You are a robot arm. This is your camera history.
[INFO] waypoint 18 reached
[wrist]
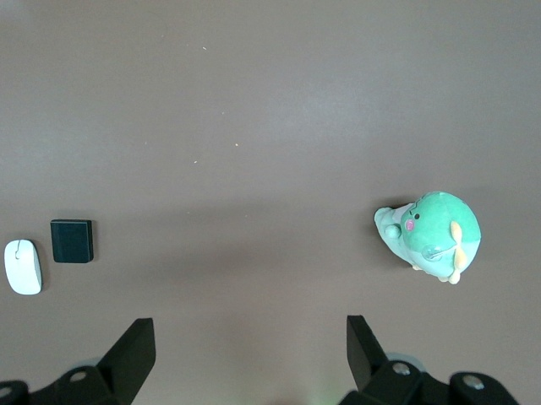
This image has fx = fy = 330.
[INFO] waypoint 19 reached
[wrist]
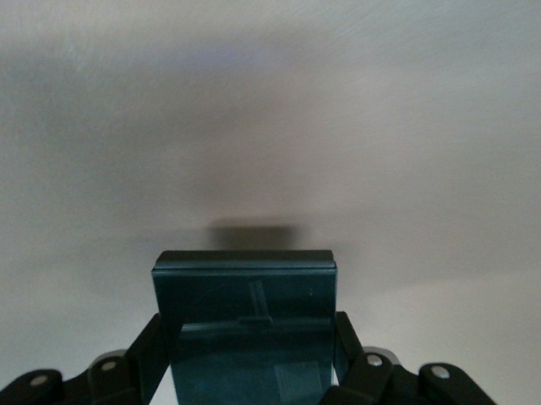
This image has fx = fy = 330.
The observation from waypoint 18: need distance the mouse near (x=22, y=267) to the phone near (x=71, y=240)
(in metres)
Just about 0.117 meters.

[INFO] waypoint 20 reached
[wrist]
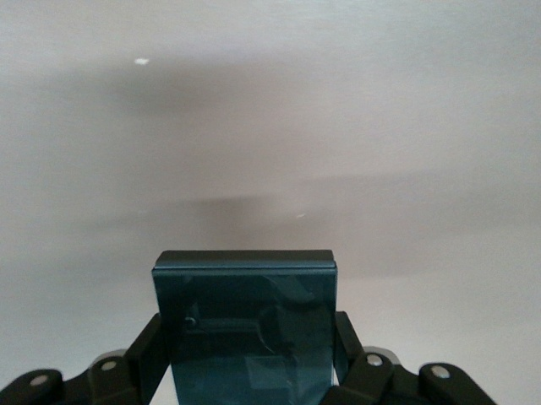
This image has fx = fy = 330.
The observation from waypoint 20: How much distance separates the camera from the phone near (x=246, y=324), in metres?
Maybe 0.131 meters.

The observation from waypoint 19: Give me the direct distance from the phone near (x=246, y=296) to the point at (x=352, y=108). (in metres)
approx 0.083 meters

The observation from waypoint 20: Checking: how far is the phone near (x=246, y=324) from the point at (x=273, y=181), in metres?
It's about 0.104 meters.

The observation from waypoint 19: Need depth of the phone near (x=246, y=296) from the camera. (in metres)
Estimated at 0.124 meters.

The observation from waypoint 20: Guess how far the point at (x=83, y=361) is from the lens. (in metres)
About 0.284 meters.

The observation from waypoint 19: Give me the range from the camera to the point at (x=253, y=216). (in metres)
0.149 meters from the camera.

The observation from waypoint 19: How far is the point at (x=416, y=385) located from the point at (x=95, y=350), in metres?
Around 0.176 meters.

